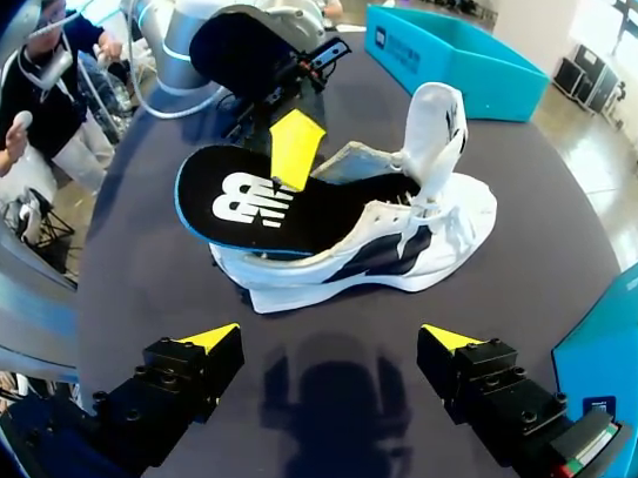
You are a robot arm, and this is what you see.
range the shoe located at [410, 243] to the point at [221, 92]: 50.0 cm
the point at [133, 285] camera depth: 25.0 cm
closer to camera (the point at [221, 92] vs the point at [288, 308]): The point at [288, 308]
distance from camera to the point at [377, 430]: 17.4 cm
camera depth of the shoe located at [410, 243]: 18.9 cm
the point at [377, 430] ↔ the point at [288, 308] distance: 14.9 cm
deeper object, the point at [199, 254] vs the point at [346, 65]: The point at [346, 65]
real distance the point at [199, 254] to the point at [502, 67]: 54.6 cm
